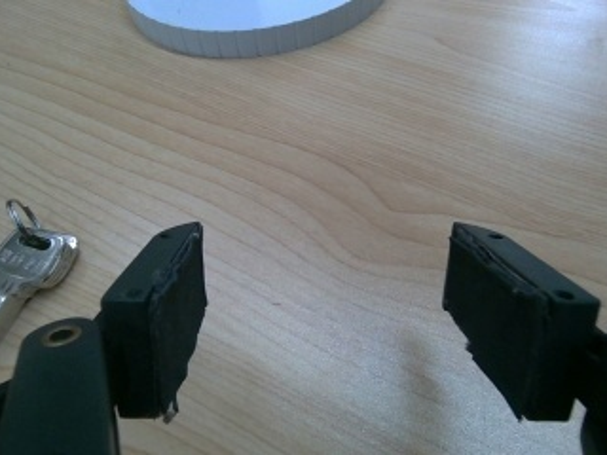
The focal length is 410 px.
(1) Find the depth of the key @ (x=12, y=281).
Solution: Close to 0.140 m.
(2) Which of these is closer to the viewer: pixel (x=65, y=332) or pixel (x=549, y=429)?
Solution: Pixel (x=65, y=332).
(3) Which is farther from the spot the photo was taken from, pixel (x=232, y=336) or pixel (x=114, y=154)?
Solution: My answer is pixel (x=114, y=154).
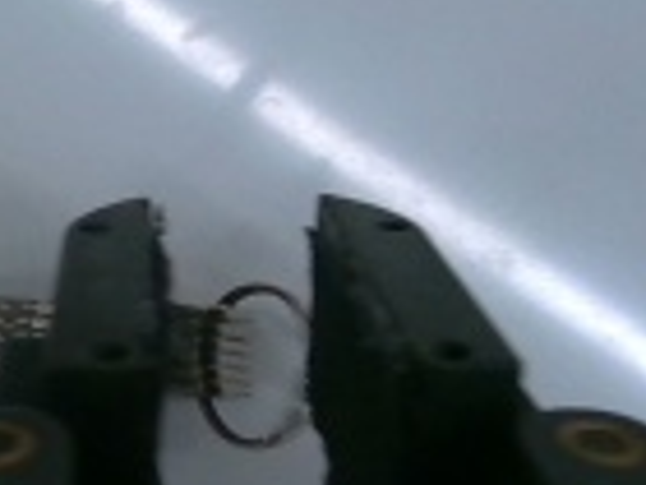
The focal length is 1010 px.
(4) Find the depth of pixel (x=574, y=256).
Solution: Close to 0.146 m.
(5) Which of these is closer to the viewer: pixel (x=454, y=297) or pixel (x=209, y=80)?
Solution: Pixel (x=454, y=297).
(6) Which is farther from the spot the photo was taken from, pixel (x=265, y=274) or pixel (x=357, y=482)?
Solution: My answer is pixel (x=265, y=274).
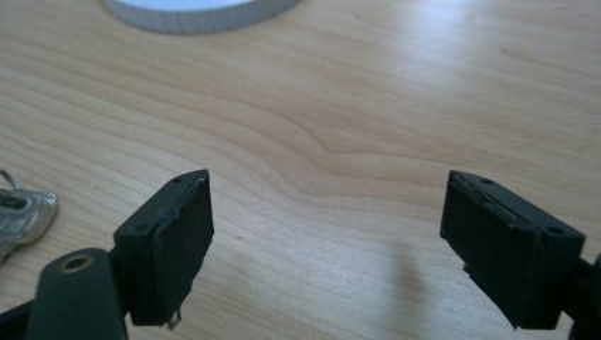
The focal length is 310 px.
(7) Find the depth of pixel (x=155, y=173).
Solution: Close to 0.141 m.
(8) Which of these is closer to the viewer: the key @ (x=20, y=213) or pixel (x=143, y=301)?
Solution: Pixel (x=143, y=301).
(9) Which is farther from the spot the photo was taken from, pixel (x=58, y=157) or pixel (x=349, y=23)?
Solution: My answer is pixel (x=349, y=23).
